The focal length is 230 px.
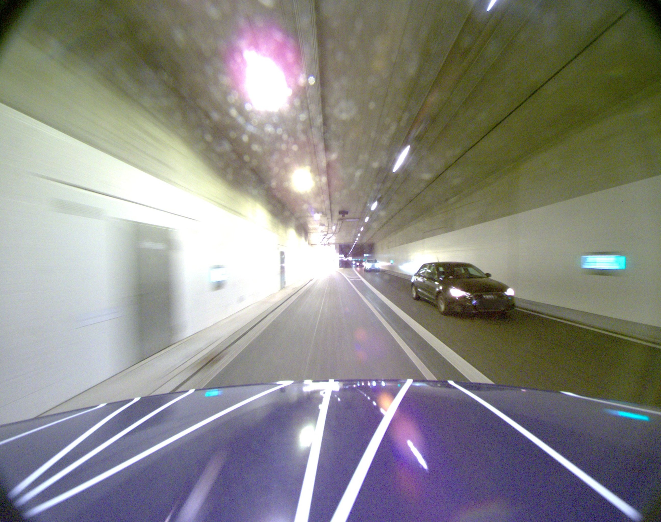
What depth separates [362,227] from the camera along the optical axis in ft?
76.7

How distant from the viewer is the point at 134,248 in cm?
355

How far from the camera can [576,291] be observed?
6.16 metres

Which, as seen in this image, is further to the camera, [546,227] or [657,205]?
[546,227]

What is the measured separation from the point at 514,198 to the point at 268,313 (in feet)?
31.4

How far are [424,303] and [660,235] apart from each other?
4864 mm

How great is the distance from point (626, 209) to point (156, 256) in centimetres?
956

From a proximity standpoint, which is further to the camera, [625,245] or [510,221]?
[510,221]

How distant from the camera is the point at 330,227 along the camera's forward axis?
22454mm

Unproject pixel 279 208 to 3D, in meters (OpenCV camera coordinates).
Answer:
(-2.91, -3.07, 13.04)

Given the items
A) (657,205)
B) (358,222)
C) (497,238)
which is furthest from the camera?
(358,222)

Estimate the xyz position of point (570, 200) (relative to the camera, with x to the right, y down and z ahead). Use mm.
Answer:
(6485, -1701, 6298)

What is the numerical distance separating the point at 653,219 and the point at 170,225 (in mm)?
9451

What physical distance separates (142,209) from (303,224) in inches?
698

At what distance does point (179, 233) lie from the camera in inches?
181

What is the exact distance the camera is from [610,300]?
5.37 metres

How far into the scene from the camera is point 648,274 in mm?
4706

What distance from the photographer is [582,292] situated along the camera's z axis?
600 centimetres

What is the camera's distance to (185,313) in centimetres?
477

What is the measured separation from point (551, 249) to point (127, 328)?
1023cm

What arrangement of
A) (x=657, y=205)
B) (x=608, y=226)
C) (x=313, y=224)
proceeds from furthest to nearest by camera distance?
(x=313, y=224) > (x=608, y=226) > (x=657, y=205)

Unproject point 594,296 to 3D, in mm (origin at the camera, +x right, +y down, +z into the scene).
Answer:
(6468, 812, 5711)
